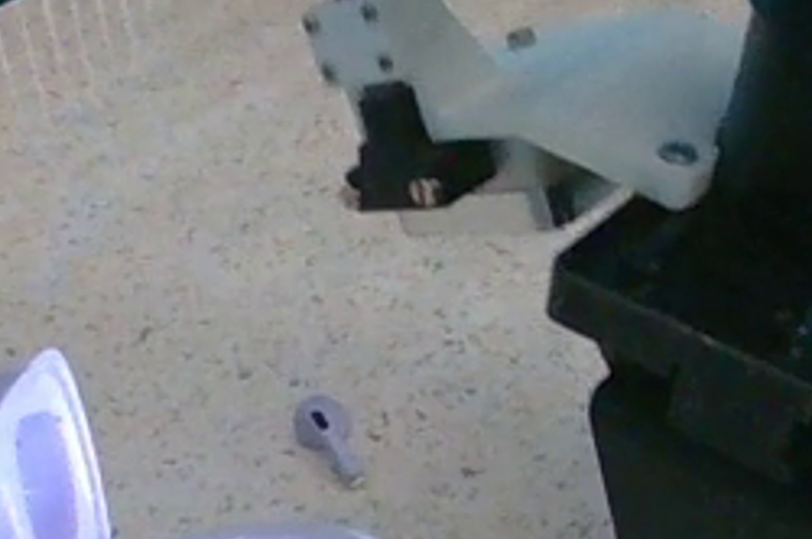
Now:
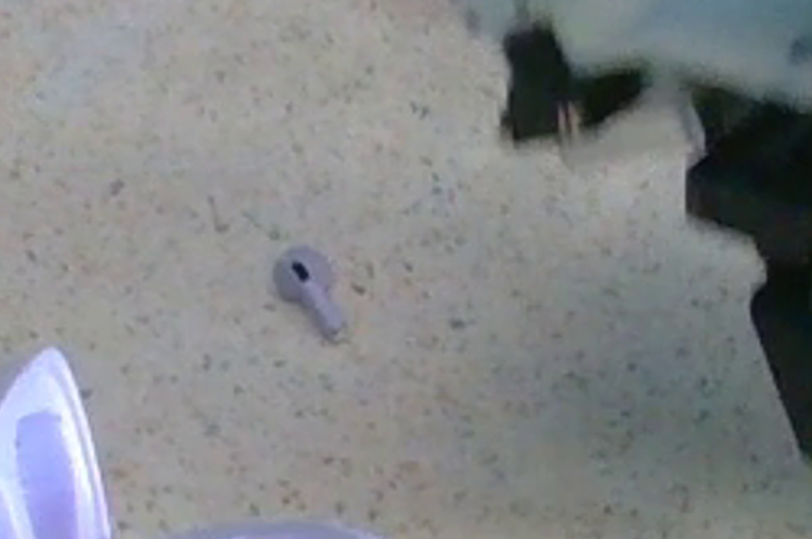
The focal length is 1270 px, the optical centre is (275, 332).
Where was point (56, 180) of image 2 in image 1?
[88, 325]
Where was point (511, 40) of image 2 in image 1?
moved
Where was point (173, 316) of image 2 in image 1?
[199, 459]
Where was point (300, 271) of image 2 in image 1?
[319, 419]
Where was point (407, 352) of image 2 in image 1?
[420, 498]
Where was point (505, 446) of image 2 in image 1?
out of view
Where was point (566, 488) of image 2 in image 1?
out of view
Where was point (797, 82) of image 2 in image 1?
moved
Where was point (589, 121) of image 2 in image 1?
moved
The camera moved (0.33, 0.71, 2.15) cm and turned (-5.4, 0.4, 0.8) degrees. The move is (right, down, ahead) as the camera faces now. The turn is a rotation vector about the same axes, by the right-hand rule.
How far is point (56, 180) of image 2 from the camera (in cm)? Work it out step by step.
Match in image 1: (88, 325)
Lens distortion: small
Without the rotation = (88, 325) rotated by (5.4, -0.4, -0.8) degrees = (77, 208)
Disparity in y = 208 - 180 = 28 px
Pixels from centre = 208 - 332 = -124 px
Depth = (focal length * move down - pixels from centre * move ahead) / disparity = (1270 * 0.71 - (-124) * 2.15) / 28 = (901.7 - (-266.6)) / 28 = 1168.3 / 28 = 41.7 cm
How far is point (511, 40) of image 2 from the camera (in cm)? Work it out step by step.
Match in image 1: it moved, so can't triangulate
Depth: about 24.6 cm
